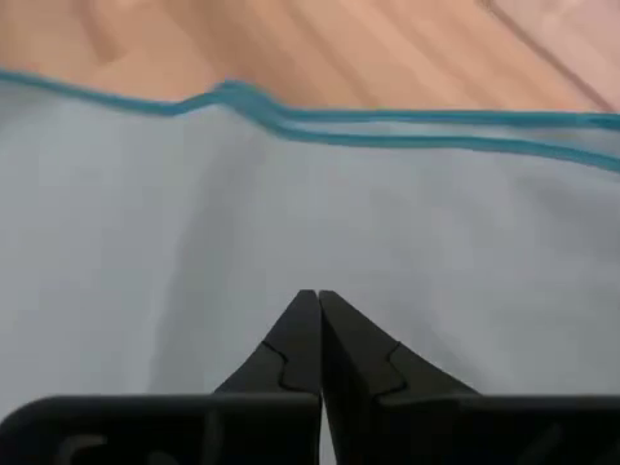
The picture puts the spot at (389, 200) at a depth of 176 millimeters.
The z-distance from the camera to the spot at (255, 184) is 182 millimeters.
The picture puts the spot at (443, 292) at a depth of 163 millimeters.
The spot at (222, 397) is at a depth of 35 millimeters.
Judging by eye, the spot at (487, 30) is 200 millimeters from the camera.
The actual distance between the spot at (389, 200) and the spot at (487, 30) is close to 99 millimeters.
